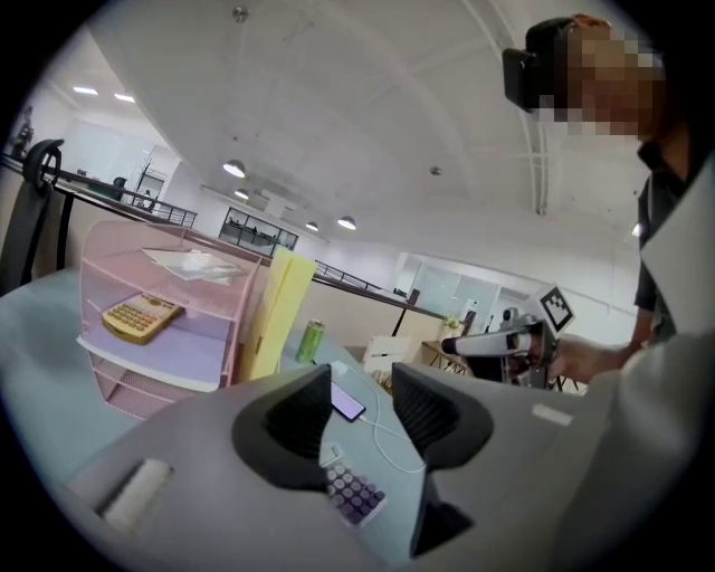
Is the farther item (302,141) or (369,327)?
(302,141)

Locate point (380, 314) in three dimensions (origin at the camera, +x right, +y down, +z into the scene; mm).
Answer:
(133, 203, 1050)

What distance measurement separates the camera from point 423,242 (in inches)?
157.97

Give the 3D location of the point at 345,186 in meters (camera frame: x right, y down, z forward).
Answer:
(-0.410, -2.909, 4.648)

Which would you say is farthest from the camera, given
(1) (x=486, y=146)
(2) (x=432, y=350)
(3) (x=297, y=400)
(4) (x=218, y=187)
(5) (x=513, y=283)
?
(4) (x=218, y=187)

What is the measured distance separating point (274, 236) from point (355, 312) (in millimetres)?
6491

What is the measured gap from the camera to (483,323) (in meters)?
3.928

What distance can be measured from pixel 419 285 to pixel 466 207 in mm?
2948

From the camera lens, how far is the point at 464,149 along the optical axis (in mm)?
2103

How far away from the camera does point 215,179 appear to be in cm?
402.6

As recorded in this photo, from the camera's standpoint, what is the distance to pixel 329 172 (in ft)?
13.693

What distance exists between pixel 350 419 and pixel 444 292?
208.34 inches

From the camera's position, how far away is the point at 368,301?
3.150 ft

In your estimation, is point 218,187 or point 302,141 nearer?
point 302,141

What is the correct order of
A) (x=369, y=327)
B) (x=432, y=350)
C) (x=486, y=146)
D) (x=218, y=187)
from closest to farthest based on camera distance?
(x=369, y=327) < (x=432, y=350) < (x=486, y=146) < (x=218, y=187)

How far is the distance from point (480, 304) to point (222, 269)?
5.358m

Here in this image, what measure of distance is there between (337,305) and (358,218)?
226.99 inches

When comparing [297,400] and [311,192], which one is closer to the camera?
[297,400]

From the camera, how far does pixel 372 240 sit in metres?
5.362

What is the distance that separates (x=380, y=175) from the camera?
3.780 metres

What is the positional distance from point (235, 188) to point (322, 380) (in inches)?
288.67

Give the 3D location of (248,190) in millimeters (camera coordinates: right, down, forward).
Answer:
(-3945, -3286, 4920)

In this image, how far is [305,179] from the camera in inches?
188.52
